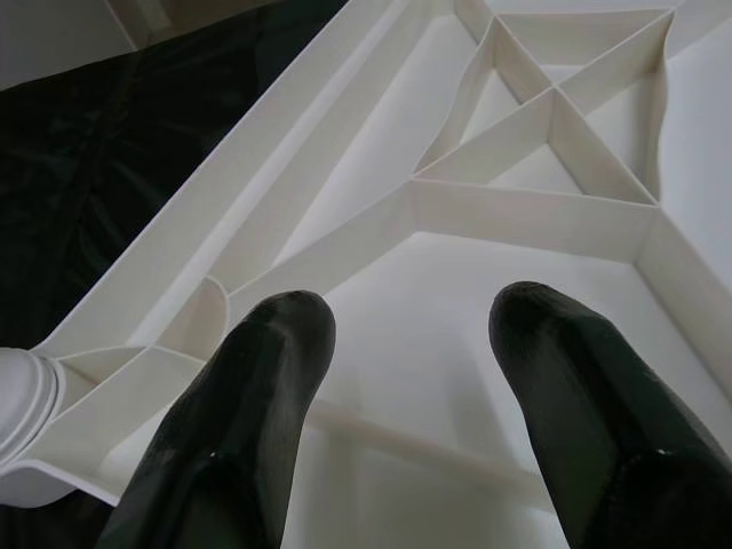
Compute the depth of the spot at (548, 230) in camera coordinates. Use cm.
Somewhere near 16.3 cm.
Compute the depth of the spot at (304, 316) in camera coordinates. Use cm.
Somewhere near 8.8 cm.
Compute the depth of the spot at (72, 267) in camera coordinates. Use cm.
Somewhere near 23.6 cm.
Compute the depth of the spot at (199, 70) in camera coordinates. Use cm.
Somewhere near 34.0 cm.
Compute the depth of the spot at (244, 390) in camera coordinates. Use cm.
Somewhere near 6.3 cm.
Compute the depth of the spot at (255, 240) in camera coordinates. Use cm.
Somewhere near 19.9 cm.
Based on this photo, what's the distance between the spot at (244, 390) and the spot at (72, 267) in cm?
roughly 22.0 cm
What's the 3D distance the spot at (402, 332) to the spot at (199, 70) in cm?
Close to 28.5 cm.
